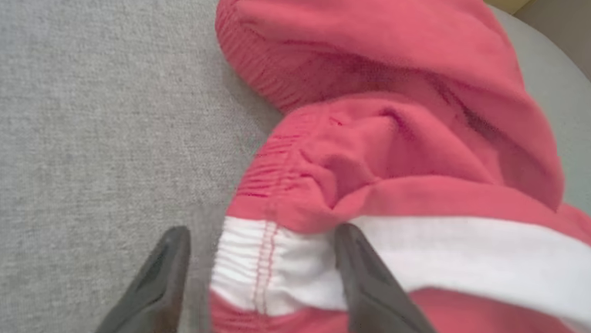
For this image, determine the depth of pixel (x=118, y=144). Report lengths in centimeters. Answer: 12.1 centimeters.
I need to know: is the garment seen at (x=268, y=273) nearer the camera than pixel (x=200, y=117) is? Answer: Yes.
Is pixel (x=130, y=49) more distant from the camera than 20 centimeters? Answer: No.
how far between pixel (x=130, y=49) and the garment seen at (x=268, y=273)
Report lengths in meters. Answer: 0.106 meters.
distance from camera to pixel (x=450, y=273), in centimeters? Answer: 9.6 centimeters.
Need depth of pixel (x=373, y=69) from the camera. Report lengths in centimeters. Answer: 12.7 centimeters.
